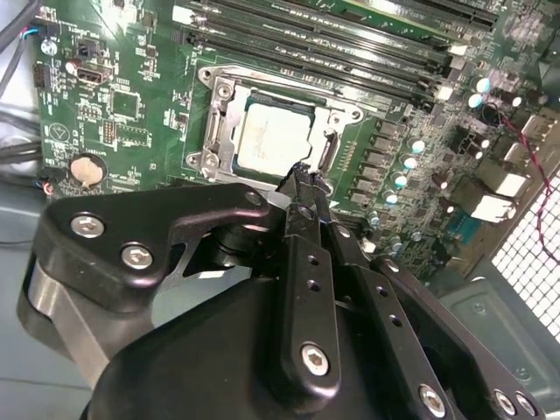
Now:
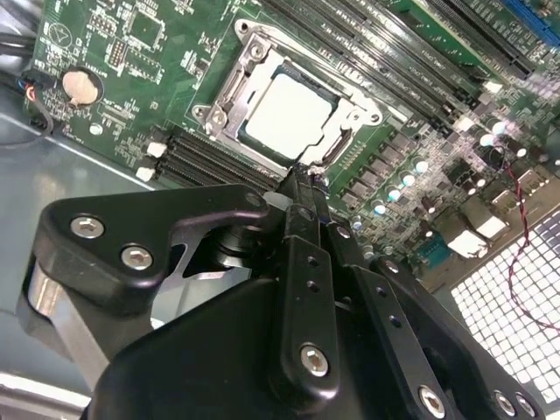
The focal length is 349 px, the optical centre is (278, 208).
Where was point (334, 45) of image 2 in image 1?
[293, 62]
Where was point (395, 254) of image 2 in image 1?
[425, 238]
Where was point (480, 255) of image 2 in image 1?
[510, 216]
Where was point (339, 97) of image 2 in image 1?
[313, 107]
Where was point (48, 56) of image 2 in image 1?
[55, 153]
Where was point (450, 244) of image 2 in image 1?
[473, 214]
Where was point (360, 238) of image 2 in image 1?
[384, 232]
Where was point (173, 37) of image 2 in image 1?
[150, 102]
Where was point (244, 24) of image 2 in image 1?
[206, 72]
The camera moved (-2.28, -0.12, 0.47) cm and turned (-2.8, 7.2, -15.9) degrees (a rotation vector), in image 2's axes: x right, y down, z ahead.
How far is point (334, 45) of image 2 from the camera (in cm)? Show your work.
Same point in image 1: (293, 62)
Lens distortion: small
Corrected for the turn = (293, 62) rotated by (2.8, -7.2, 15.9) degrees = (292, 46)
Disparity in x = 292 - 334 = -42 px
Pixels from centre = 292 - 278 = 14 px
Depth = (focal length * move right - pixels from centre * move ahead) / disparity = (349 * (-2.28) - 14 * 0.47) / (-42) = (-795.72 - 6.58) / (-42) = -802.3 / (-42) = 19.1 cm
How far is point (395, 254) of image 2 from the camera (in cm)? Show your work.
Same point in image 1: (425, 238)
Lens distortion: small
Corrected for the turn = (425, 238) rotated by (2.8, -7.2, 15.9) degrees = (365, 252)
Disparity in x = 365 - 395 = -30 px
Pixels from centre = 365 - 278 = 87 px
Depth = (focal length * move right - pixels from centre * move ahead) / disparity = (349 * (-2.28) - 87 * 0.47) / (-30) = (-795.72 - 40.89) / (-30) = -836.61 / (-30) = 27.9 cm
